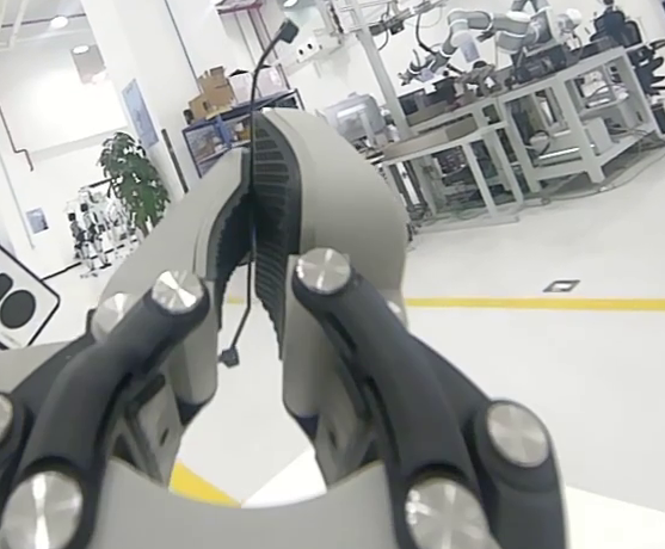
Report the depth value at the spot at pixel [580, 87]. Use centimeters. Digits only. 435
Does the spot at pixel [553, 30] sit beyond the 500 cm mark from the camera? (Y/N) N
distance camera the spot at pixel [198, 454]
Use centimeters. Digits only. 232
